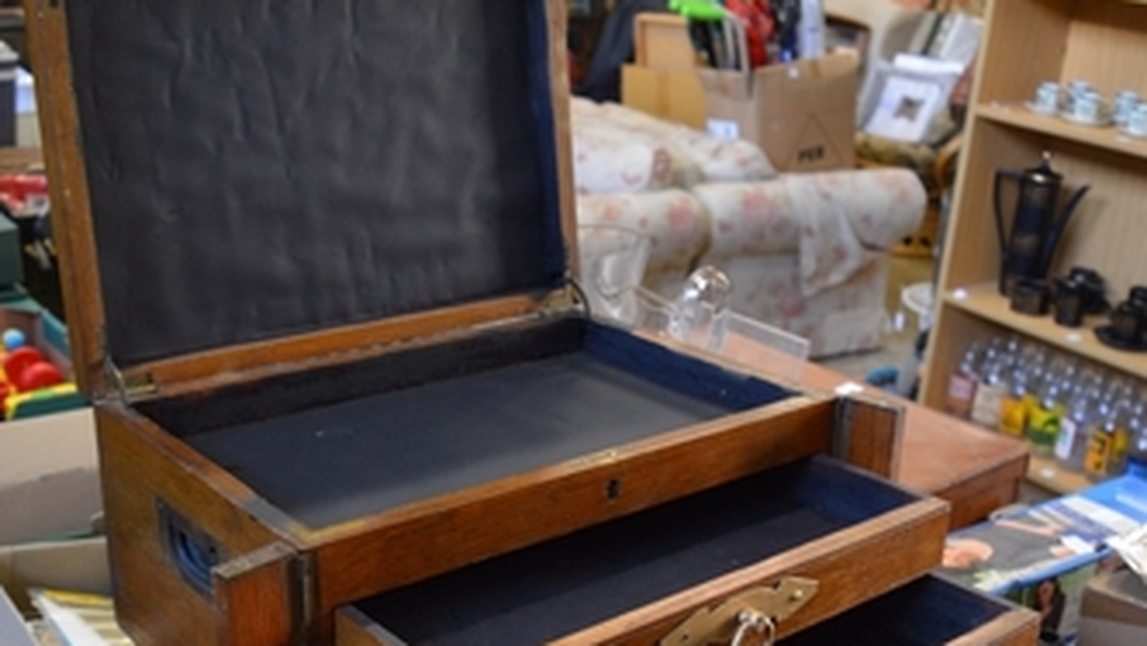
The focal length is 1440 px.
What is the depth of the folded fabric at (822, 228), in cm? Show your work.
Edge pixels: (802, 175), (819, 293)
True size ≈ 34.1 cm
Apparent size = √((819 − 802)² + (293 − 175)²) = 119 px
Depth = focal length × true size ÷ apparent size = 1440 × 34.1 ÷ 119 = 412.6 cm
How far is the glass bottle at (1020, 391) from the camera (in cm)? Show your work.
Edge pixels: (1028, 346), (1012, 436)
True size ≈ 20.5 cm
Apparent size = √((1028 − 1012)² + (436 − 346)²) = 91 px
Depth = focal length × true size ÷ apparent size = 1440 × 20.5 ÷ 91 = 324.4 cm
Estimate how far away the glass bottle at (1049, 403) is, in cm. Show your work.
Edge pixels: (1049, 353), (1039, 450)
True size ≈ 21.5 cm
Apparent size = √((1049 − 1039)² + (450 − 353)²) = 98 px
Depth = focal length × true size ÷ apparent size = 1440 × 21.5 ÷ 98 = 315.9 cm
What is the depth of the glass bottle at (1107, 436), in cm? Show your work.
Edge pixels: (1108, 381), (1101, 478)
True size ≈ 20.5 cm
Apparent size = √((1108 − 1101)² + (478 − 381)²) = 97 px
Depth = focal length × true size ÷ apparent size = 1440 × 20.5 ÷ 97 = 304.3 cm
